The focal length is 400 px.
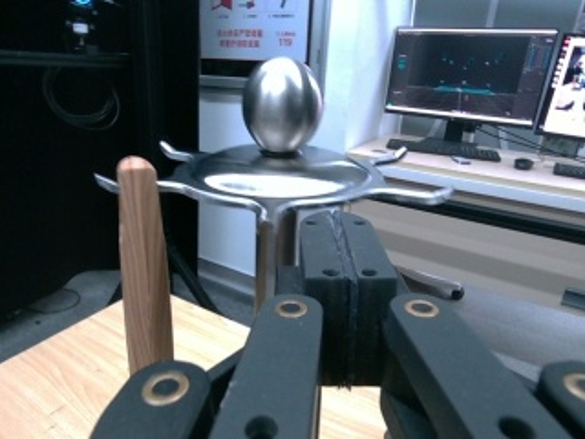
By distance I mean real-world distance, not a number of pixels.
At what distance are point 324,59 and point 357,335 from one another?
1463 mm

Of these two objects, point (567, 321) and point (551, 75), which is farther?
point (567, 321)

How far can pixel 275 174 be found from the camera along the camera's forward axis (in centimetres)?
14.5

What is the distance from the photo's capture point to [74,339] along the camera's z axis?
0.647 meters

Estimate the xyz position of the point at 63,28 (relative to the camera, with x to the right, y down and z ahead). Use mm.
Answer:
(-772, -644, 1340)

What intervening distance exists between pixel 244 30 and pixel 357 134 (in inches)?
23.33

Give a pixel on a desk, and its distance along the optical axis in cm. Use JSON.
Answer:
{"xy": [553, 196], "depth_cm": 116.3}

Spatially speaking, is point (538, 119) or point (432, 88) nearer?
point (538, 119)

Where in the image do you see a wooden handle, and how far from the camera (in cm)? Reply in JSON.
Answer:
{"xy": [139, 266], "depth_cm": 16.0}

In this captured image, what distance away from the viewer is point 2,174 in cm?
132.7

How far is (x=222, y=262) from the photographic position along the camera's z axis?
2019 millimetres

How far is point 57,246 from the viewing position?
1566 mm

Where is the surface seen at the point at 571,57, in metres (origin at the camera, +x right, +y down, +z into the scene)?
(0.968, -0.562, 1.351)

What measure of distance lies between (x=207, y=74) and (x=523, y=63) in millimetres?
1233

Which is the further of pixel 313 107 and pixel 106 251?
pixel 106 251

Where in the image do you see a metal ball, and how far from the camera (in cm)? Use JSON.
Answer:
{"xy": [282, 101], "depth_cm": 14.4}

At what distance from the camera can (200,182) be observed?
0.484 ft

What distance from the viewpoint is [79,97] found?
1456mm

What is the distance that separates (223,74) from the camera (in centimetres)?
163.9

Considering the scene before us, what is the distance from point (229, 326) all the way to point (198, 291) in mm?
1032
